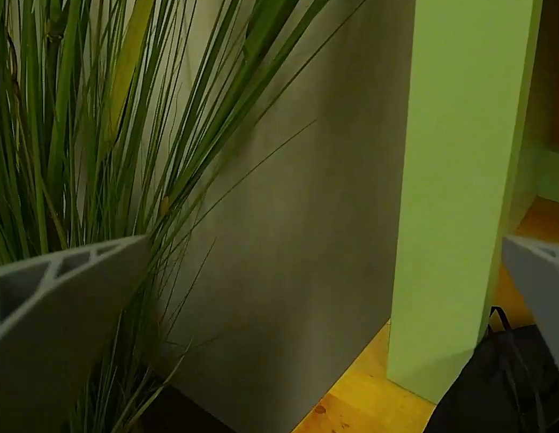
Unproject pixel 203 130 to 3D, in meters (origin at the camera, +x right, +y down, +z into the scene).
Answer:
(-0.090, -0.095, 0.608)

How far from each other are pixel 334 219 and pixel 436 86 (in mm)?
513

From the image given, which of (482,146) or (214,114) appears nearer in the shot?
(482,146)

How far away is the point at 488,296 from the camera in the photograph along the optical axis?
0.26 m

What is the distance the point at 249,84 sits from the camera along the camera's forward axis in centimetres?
56.8

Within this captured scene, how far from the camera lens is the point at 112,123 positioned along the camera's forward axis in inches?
25.06

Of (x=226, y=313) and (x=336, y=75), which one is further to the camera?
(x=226, y=313)

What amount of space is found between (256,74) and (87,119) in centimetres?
21.8

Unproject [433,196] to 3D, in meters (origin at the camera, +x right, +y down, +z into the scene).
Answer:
(0.074, -0.007, 0.249)

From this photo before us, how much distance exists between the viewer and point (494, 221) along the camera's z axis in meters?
0.23

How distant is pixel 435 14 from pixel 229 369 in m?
0.99

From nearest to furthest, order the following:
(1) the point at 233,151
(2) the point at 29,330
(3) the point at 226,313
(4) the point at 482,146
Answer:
(2) the point at 29,330 → (4) the point at 482,146 → (1) the point at 233,151 → (3) the point at 226,313

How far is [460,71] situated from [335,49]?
1.344 ft

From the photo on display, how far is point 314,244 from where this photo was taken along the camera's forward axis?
0.78 meters

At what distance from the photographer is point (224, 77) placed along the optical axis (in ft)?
1.94

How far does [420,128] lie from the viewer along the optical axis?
0.24 m

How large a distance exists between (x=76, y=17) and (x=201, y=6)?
8.47 inches

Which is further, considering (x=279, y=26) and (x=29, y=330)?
(x=279, y=26)

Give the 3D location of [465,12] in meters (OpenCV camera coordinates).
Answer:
(0.076, -0.081, 0.197)

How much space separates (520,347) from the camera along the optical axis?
0.888 ft

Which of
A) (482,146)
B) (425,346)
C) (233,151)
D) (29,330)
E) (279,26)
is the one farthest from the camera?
(233,151)

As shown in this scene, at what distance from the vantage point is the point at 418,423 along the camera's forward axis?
301 mm

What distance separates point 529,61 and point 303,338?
2.466 feet
